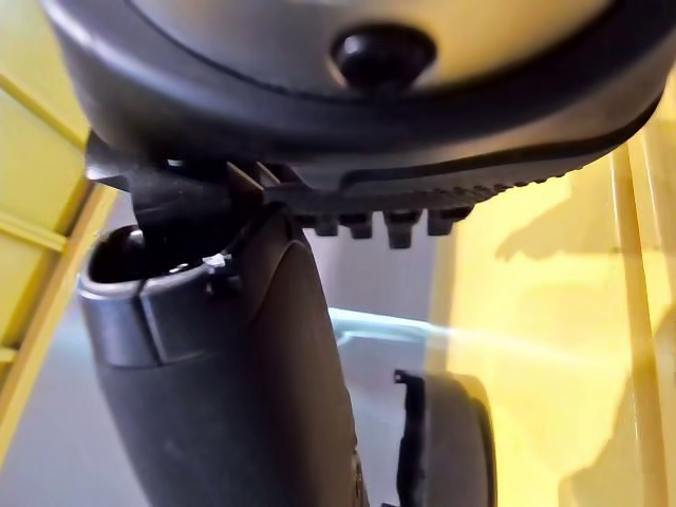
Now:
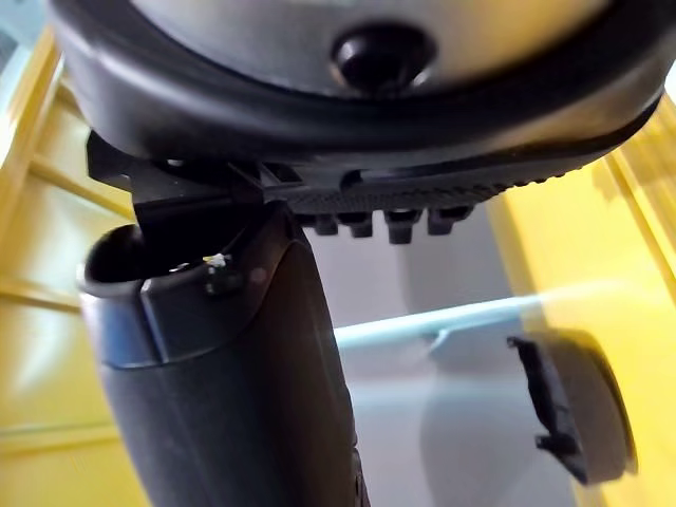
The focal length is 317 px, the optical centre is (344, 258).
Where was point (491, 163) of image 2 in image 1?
on the gripper
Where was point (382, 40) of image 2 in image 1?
on the gripper
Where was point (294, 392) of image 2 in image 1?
on the gripper
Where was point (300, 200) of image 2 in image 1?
on the gripper
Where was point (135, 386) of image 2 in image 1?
on the gripper
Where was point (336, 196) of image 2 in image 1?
on the gripper
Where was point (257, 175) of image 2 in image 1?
on the gripper
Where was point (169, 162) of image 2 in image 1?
on the gripper
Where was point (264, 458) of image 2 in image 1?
on the gripper
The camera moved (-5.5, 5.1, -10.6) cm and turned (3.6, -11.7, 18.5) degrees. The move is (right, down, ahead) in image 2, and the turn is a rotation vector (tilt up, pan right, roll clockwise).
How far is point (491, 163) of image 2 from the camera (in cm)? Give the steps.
Match in image 1: it moves with the camera, so can't triangulate
Estimated depth ≈ 6.3 cm
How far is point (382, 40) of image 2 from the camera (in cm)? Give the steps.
Match in image 1: it moves with the camera, so can't triangulate
Estimated depth ≈ 4.5 cm
